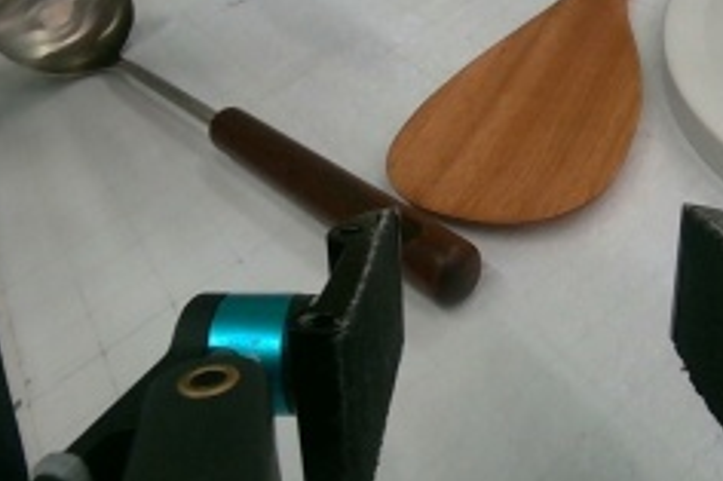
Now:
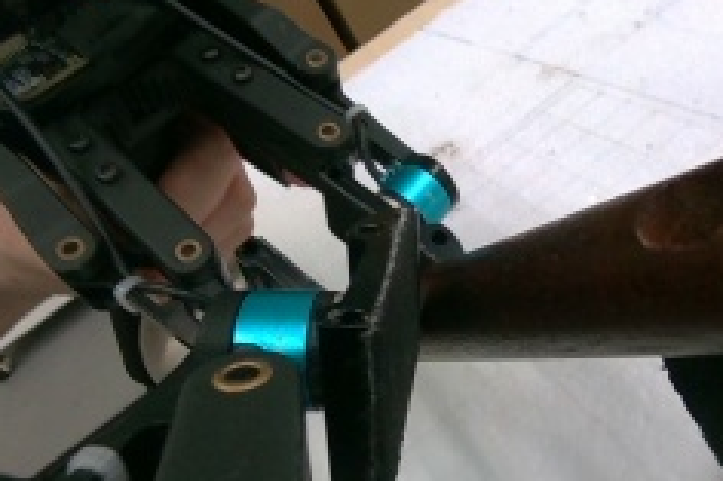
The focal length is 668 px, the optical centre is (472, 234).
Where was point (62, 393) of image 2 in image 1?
out of view
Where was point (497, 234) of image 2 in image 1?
[271, 18]
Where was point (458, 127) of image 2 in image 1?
out of view
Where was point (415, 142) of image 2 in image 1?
out of view
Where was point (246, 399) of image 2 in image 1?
on the gripper
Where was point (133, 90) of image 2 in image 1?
out of view
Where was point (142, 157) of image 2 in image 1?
out of view
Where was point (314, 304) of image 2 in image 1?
on the gripper
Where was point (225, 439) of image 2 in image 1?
on the gripper
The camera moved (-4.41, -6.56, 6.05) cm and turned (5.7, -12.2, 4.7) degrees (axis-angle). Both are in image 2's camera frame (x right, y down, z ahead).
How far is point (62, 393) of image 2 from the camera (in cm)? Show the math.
Same point in image 1: out of view, so can't triangulate
Depth ≈ 171.9 cm
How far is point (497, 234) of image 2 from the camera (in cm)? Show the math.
Same point in image 1: (271, 18)
Lens distortion: small
Corrected for the turn = (271, 18) rotated by (-5.7, 12.2, -4.7) degrees = (409, 107)
Parallax in y = 107 - 234 = -127 px
Pixels from centre = 107 - 234 = -127 px
Depth = (focal length * move down - pixels from centre * move ahead) / parallax = (668 * (-6.56) - (-127) * 6.05) / (-127) = (-4382.08 - (-768.35)) / (-127) = -3613.73 / (-127) = 28.5 cm
